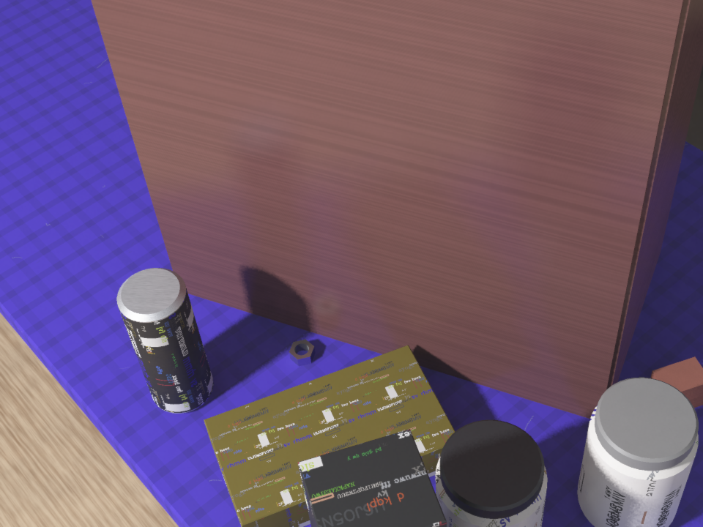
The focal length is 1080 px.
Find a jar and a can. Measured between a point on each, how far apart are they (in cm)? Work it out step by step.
Jar: at (491, 477), depth ≈ 74.3 cm
Can: at (166, 339), depth ≈ 82.7 cm
Difference in the image plane ≈ 25.4 cm
Depth difference = 82.7 - 74.3 = 8.4 cm
Total distance = √(difference in the image plane² + depth difference²) = √(25.4² + 8.4²) = 26.8 cm
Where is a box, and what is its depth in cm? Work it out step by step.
Pixel: (318, 427)
Edges: (226, 483), (440, 404)
Size in the image = √((440 - 226)² + (483 - 404)²) = 228 px
Physical size ≈ 17.7 cm
Distance from the camera = focal length × physical size / size in the image = 1080 × 17.7 / 228 = 83.8 cm
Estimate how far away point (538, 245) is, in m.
0.749
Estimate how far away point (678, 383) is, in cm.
85.5
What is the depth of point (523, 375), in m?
0.870
